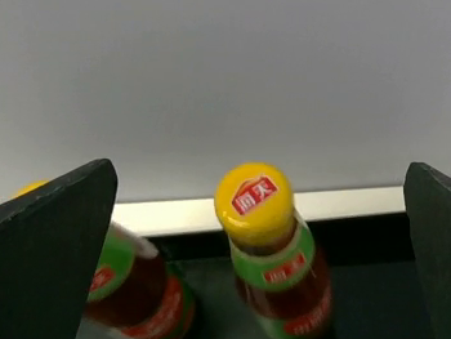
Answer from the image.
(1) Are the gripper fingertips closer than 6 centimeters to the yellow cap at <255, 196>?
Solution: No
